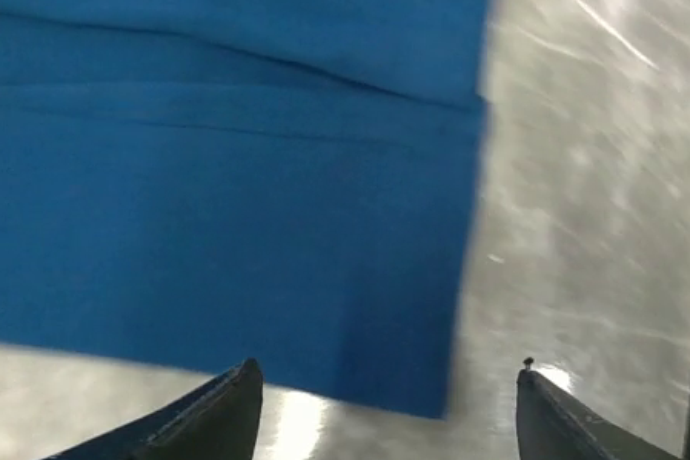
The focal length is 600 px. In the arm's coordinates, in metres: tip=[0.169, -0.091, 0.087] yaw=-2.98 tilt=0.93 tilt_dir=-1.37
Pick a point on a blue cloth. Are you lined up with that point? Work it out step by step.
Blue cloth: at (200, 150)
Spot straight below the gripper: (407, 368)
Gap right in the image: about -0.079 m
Gap up in the image: about 0.083 m
Image right, in the arm's axes = (cos(yaw), sin(yaw)) = (cos(-2.98), sin(-2.98)) = (-0.987, -0.161)
Image up, in the arm's axes = (-sin(yaw), cos(yaw)) = (0.161, -0.987)
Move = gap right * image right + gap up * image up = -0.079 * (-0.987, -0.161) + 0.083 * (0.161, -0.987) = (0.091, -0.069) m
Goal = tip + move = (0.169, -0.091) + (0.091, -0.069) = (0.260, -0.160) m
Distance to move = sqrt(0.091^2 + (-0.069)^2) = 0.114 m
Lined up (within 0.02 m)? 0.114 >= 0.02, so no
